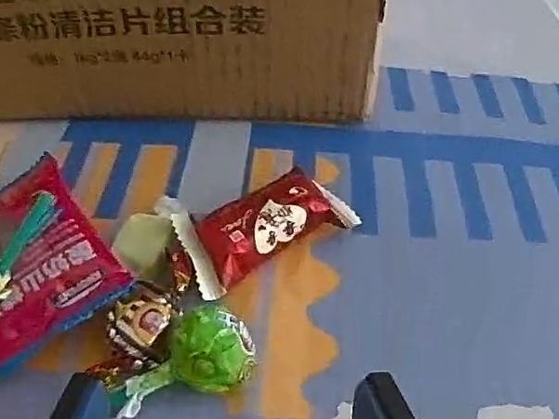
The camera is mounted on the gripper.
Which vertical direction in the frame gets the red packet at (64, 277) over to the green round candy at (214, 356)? down
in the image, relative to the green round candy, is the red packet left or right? left
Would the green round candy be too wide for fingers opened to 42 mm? No.
